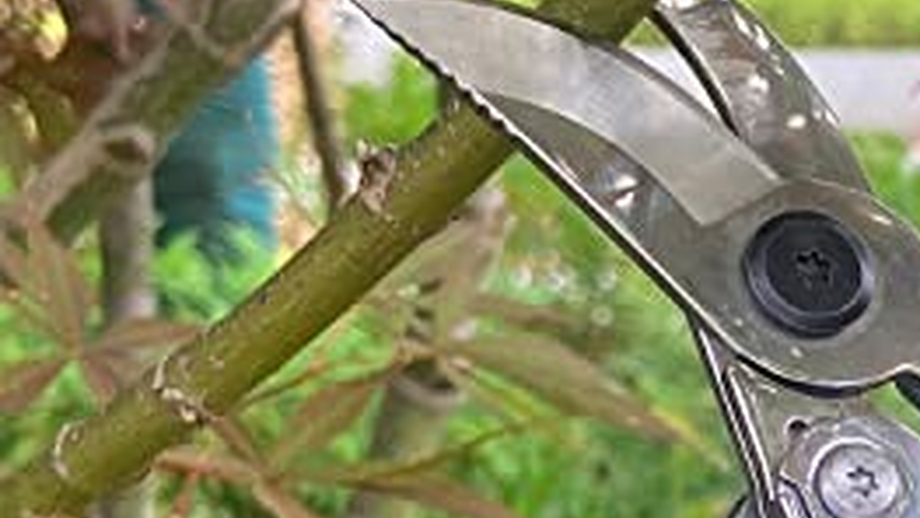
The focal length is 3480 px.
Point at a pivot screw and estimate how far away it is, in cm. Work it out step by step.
Pixel: (809, 274)
Endpoints: (753, 236), (862, 313)
Apparent size = sqrt((862 - 753)^2 + (313 - 236)^2) = 133 px
Physical size: about 1.7 cm
Distance from the camera = focal length * physical size / apparent size = 3480 * 1.7 / 133 = 44.5 cm
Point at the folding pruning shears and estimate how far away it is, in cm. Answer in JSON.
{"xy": [858, 470], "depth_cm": 44.0}
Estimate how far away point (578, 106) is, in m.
0.420
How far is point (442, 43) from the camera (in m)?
0.414
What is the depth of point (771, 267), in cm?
43.8
